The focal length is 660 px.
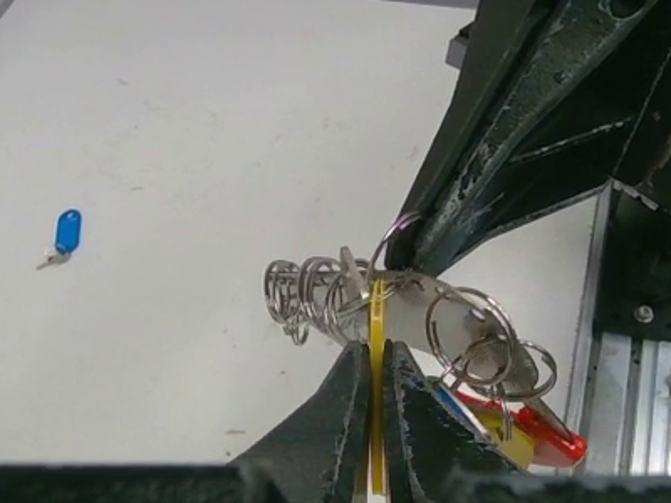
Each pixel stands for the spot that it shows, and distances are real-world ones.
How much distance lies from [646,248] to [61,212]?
1.707 feet

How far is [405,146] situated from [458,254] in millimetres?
456

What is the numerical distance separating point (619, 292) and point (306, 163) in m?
0.300

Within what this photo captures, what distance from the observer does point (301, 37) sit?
0.712 metres

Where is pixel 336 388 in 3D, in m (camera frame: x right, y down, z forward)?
(0.000, 0.023, 0.111)

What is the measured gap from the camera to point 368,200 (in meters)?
0.588

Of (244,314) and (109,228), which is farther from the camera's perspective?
(109,228)

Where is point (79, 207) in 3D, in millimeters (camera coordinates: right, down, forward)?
(-240, -41, 638)

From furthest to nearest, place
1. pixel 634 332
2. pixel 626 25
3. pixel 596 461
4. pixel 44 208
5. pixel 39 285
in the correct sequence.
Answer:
pixel 44 208
pixel 39 285
pixel 634 332
pixel 596 461
pixel 626 25

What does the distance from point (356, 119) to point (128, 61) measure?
274 mm

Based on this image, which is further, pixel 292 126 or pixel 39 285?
pixel 292 126

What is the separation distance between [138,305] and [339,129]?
0.245m

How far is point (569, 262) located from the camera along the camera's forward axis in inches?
20.67

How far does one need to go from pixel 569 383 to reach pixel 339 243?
0.722 ft

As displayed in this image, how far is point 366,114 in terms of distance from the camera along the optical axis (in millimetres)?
641

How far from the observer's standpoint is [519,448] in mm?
161

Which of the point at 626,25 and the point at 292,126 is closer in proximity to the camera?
the point at 626,25

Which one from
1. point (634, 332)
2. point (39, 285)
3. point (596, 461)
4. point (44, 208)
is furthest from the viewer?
point (44, 208)

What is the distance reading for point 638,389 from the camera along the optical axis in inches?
18.21

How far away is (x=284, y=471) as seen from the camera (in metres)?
0.076

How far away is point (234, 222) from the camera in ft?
1.965

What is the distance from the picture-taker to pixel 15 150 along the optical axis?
69.1 cm

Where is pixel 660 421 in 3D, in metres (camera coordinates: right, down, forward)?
(0.231, 0.121, 0.447)
